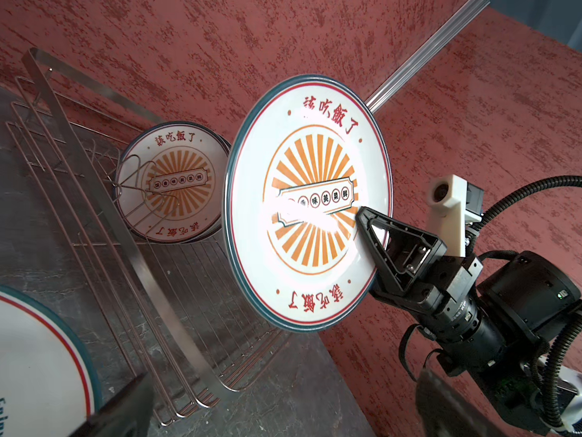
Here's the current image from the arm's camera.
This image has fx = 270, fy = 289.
Sliding the dish rack at pixel 200,310 straight sideways out of the frame, which way is the shorter trip, right or left? Answer: left
If this picture were projected onto a translucent screen, which side would the dish rack at pixel 200,310 be on for someone watching from behind it: right or left? Answer: right
